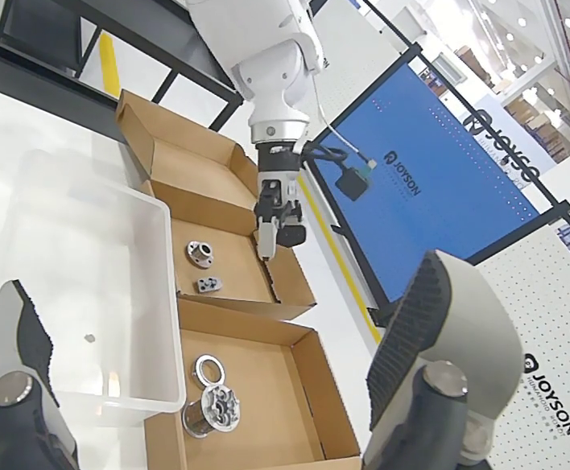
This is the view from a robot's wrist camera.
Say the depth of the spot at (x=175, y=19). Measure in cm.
Maybe 107.8 centimeters.
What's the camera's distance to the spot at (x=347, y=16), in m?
Roughly 4.235 meters from the viewpoint.
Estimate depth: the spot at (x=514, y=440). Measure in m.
Close to 1.928 meters.
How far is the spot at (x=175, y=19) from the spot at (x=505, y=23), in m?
roughly 6.185 meters
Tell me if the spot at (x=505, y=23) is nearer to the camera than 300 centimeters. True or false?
False
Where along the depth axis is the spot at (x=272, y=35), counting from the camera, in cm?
It's 44.2 centimeters away.
